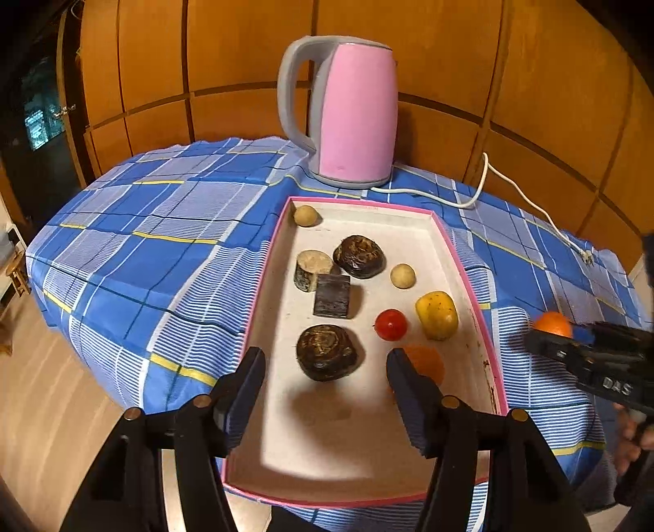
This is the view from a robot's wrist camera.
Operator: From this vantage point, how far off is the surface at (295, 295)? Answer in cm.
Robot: 23.1 cm
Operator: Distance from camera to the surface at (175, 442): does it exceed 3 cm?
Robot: yes
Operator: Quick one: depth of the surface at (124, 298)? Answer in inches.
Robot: 8.3 in
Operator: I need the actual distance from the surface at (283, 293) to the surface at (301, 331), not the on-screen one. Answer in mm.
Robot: 44 mm
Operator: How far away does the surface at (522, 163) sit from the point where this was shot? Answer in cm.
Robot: 38.8 cm
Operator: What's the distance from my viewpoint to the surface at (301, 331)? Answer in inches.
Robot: 8.1 in
